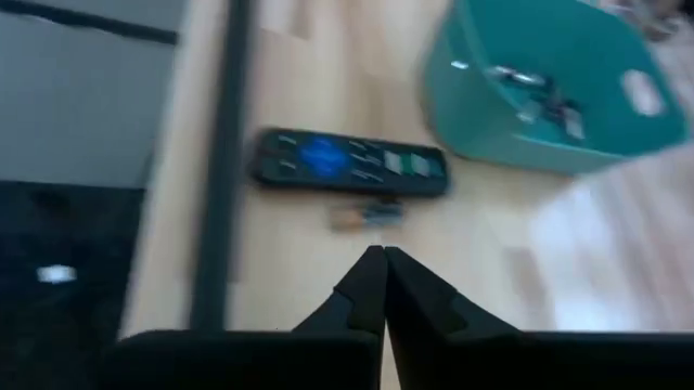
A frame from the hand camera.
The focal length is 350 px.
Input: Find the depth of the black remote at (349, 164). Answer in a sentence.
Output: It's roughly 9.2 inches from the lens.
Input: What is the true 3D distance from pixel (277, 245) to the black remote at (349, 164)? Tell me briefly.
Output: Around 2.8 inches, point to point.
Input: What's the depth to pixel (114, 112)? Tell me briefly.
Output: Depth: 35.7 inches.
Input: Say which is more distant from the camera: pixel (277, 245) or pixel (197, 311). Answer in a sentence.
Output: Pixel (277, 245) is more distant.
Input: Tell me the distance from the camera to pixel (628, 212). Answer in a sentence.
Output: It's 14.2 inches away.
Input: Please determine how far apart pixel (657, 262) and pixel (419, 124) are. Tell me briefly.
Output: 11.0 inches or so.
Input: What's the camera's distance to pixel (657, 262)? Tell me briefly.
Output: Depth: 13.5 inches.
